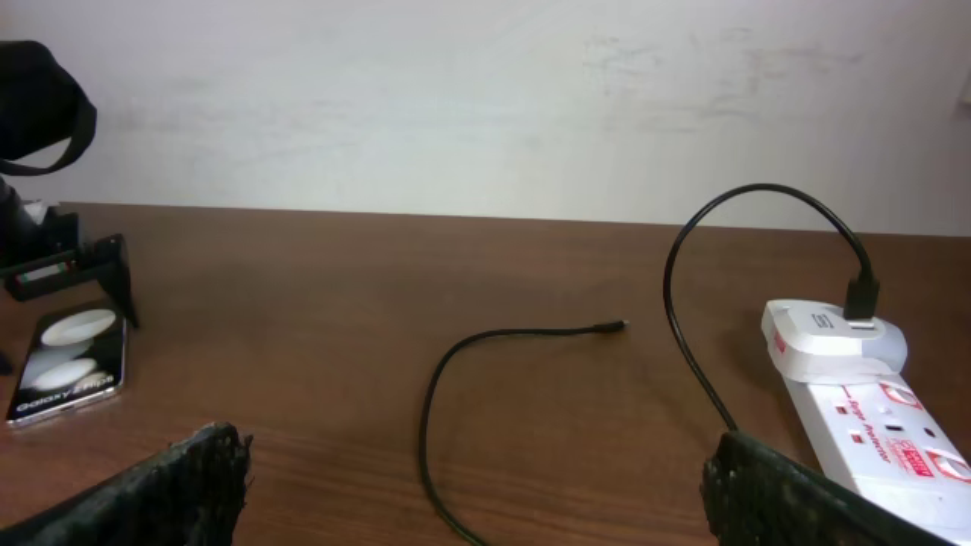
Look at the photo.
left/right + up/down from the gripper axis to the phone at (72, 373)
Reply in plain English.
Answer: To line the gripper up with the phone at (72, 373) in its own frame, it should move 0.327m left and 0.163m down.
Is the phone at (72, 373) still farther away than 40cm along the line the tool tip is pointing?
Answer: No.
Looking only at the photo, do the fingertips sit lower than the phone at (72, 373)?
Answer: Yes.
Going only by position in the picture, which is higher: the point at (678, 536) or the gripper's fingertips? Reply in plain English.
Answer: In the picture, the gripper's fingertips appear higher than the point at (678, 536).
